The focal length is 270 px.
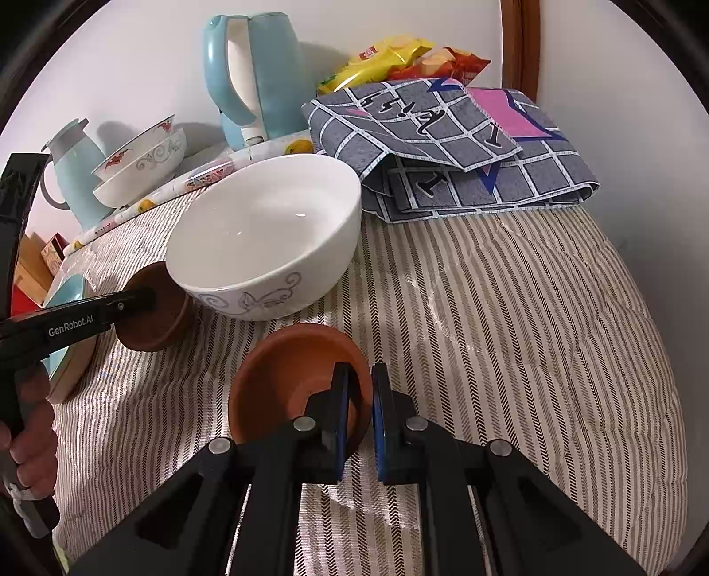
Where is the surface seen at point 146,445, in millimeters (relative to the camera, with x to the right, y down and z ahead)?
(-146, 98, 124)

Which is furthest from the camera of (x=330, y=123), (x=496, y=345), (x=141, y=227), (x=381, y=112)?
(x=141, y=227)

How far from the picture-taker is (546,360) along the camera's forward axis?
0.431 ft

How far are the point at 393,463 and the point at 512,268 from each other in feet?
0.515

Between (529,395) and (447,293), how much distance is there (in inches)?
3.12

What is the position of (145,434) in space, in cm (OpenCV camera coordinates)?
(-15.0, 9.2, 12.9)

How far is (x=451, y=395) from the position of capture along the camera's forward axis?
129 mm

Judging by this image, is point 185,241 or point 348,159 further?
point 348,159

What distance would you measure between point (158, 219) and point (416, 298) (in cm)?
33.9

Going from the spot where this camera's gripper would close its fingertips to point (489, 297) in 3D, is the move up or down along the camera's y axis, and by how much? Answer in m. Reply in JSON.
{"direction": "up", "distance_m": 0.039}

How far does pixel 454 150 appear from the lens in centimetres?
20.3

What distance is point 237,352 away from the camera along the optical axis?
0.514 ft

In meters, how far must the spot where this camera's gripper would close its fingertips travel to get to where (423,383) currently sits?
0.033

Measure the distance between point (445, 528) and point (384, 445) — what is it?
3.3 centimetres

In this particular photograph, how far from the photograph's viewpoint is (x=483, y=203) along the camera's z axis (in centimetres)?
20.2

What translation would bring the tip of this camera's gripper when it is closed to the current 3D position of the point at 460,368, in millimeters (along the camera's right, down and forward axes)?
(53, -1, 8)

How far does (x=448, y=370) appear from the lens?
5.41 inches

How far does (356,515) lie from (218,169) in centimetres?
36.3

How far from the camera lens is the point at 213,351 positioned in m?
0.162

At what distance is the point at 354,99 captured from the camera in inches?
8.91

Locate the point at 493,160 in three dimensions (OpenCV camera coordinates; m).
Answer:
(0.114, -0.122, 0.192)

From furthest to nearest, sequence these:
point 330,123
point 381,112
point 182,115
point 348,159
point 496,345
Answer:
point 182,115, point 381,112, point 330,123, point 348,159, point 496,345

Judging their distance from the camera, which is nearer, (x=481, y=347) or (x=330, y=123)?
(x=481, y=347)

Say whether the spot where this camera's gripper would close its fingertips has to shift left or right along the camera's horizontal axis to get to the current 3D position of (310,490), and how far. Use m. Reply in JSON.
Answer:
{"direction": "left", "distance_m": 0.026}

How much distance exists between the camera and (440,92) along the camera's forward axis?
0.210 m

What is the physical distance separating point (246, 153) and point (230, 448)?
317 mm

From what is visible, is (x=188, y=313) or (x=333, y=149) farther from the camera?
(x=333, y=149)
